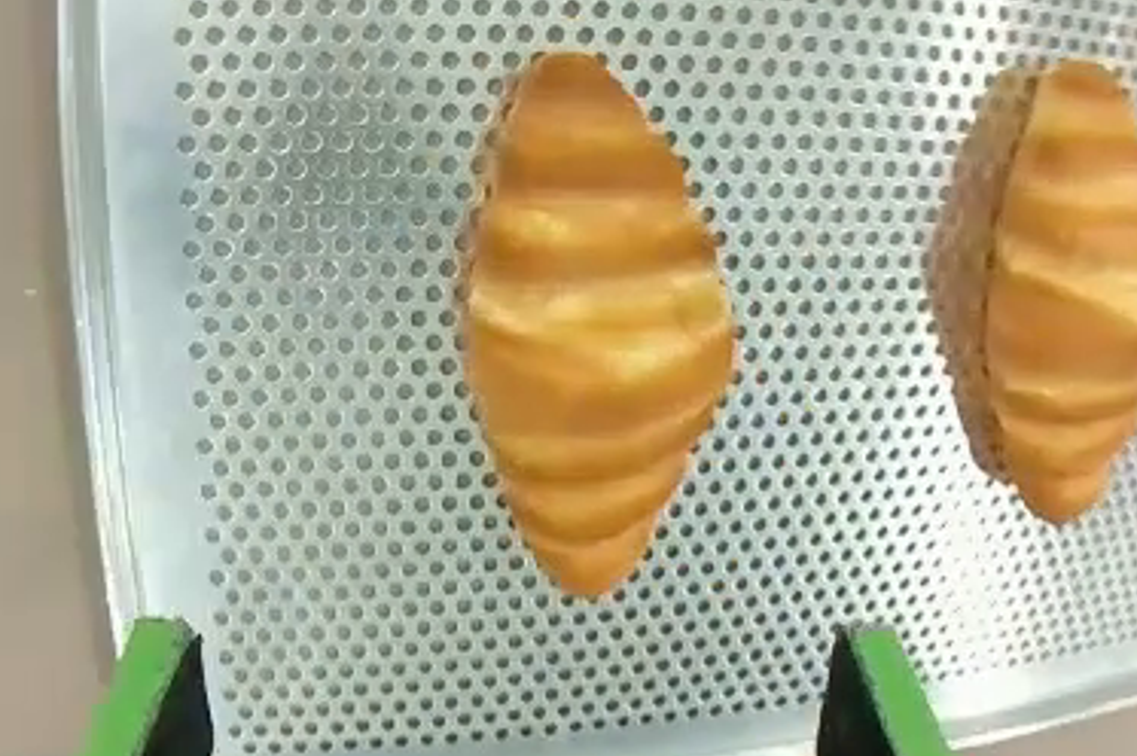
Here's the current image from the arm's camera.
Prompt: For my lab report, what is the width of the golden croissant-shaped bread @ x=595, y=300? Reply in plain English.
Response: Close to 6.6 cm.

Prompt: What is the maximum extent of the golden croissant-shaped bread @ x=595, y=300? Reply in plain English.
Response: Maybe 14.3 cm.

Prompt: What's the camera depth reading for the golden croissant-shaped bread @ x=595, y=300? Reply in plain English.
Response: It's 26.0 cm away.

